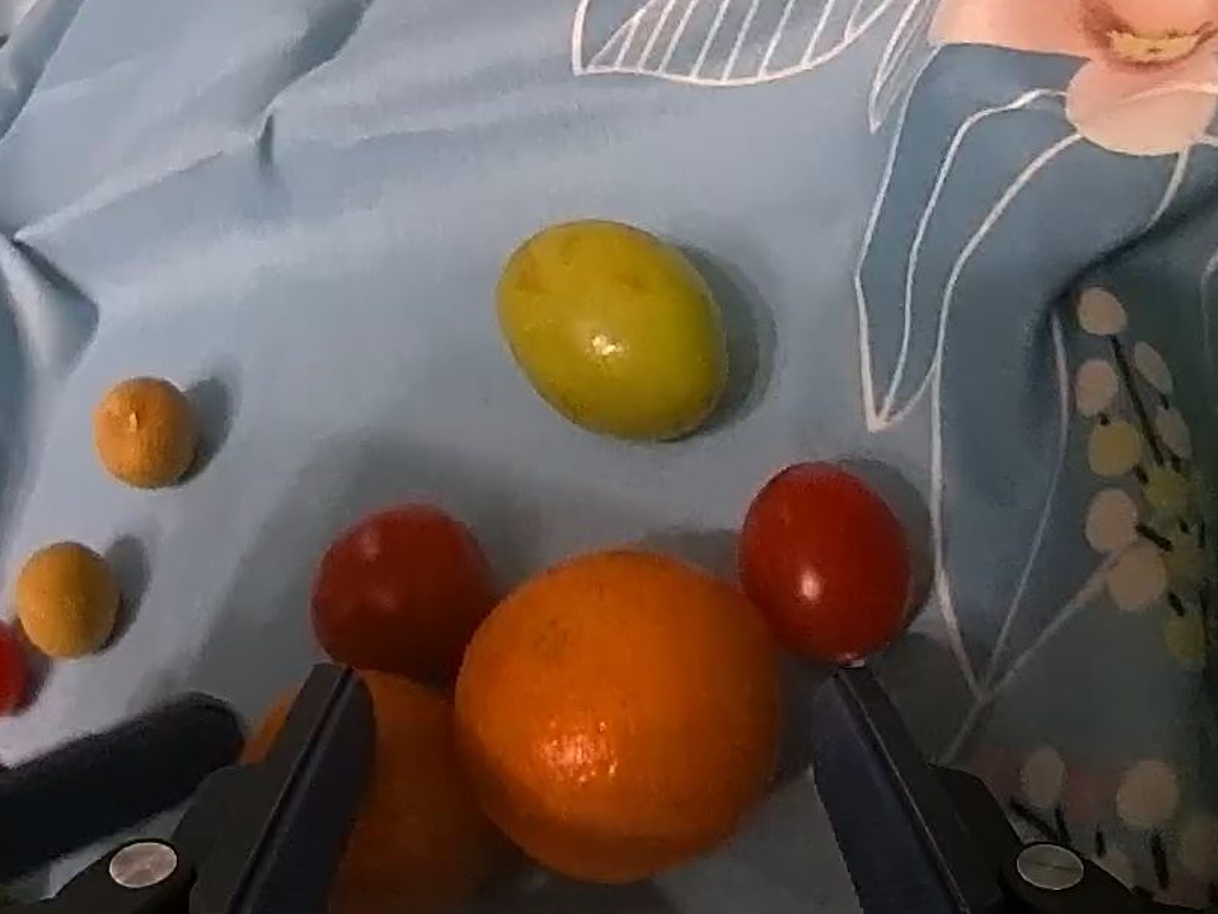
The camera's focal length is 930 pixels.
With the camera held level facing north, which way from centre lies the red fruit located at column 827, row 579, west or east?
east

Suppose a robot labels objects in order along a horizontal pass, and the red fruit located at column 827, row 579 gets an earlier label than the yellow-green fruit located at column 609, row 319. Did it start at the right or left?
right

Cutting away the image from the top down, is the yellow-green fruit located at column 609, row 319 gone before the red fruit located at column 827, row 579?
yes

